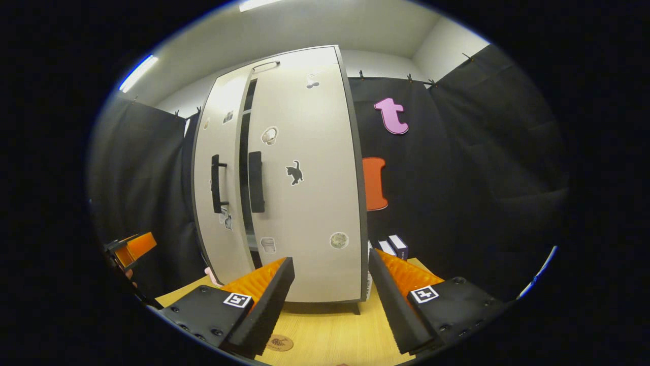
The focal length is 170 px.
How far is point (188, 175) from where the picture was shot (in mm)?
939

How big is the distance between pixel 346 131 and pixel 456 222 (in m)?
0.957

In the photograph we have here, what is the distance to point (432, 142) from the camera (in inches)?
31.50

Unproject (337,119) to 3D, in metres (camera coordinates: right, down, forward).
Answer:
(0.029, -0.191, 0.370)

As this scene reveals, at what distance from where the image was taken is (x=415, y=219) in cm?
80.2

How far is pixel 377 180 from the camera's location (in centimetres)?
81.7

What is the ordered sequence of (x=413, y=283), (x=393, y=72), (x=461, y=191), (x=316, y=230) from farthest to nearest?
1. (x=393, y=72)
2. (x=461, y=191)
3. (x=316, y=230)
4. (x=413, y=283)

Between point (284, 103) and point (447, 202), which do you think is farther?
point (447, 202)

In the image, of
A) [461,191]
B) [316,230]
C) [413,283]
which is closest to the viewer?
[413,283]

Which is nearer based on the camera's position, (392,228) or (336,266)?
(336,266)

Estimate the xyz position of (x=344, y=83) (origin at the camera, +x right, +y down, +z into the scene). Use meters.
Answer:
(0.054, -0.342, 0.379)

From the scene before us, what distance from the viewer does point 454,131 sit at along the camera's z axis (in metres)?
0.725

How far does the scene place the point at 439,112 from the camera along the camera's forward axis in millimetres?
801

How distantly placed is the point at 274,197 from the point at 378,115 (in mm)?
822

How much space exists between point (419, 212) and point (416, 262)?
0.359 metres

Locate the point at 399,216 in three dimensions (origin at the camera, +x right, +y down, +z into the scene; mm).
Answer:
(405, 182, 809)

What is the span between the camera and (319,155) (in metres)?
0.366

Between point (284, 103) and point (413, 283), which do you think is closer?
point (413, 283)

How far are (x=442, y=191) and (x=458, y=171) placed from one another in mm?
188

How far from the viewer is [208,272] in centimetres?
50.8

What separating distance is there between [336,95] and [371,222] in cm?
70.0

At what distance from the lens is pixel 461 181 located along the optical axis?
722mm

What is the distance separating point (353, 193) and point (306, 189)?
0.350 feet
